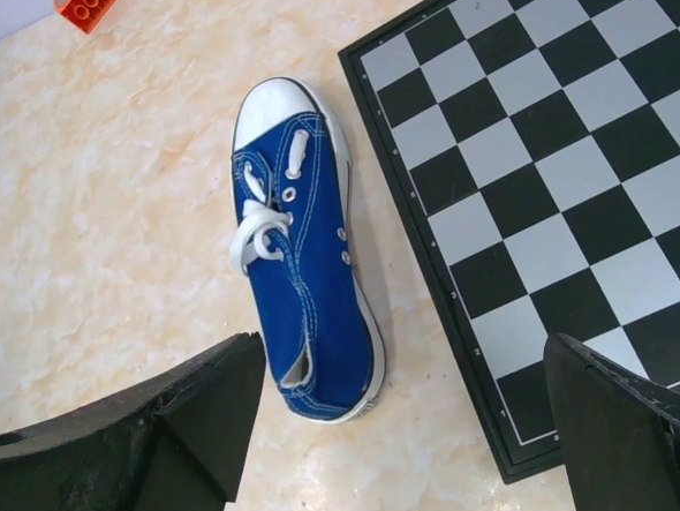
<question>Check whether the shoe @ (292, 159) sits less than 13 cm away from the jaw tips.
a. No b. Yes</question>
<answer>a</answer>
